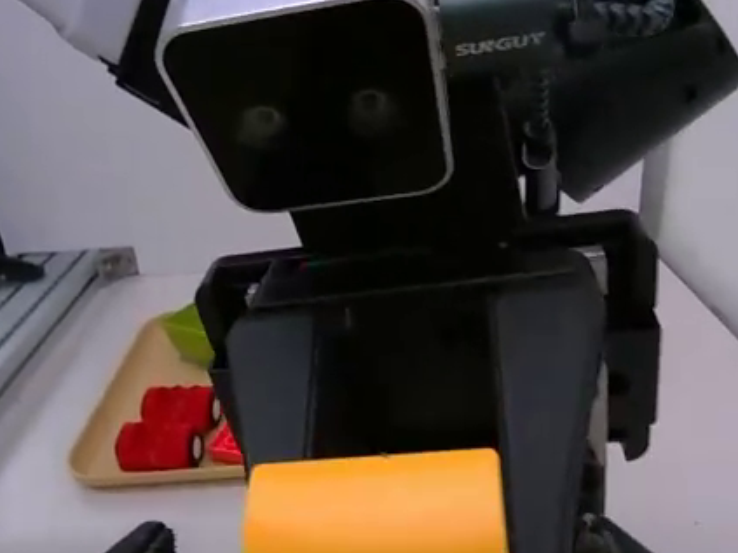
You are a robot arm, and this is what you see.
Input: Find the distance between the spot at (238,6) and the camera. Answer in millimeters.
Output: Approximately 99 mm.
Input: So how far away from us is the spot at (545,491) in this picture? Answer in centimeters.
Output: About 10.2 cm.
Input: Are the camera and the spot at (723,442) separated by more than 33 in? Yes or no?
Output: No.
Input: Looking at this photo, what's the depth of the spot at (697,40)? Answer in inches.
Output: Its depth is about 7.1 in.
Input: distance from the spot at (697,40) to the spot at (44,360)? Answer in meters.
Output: That's roughly 0.668 m.
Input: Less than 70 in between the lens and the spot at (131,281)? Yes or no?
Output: Yes.
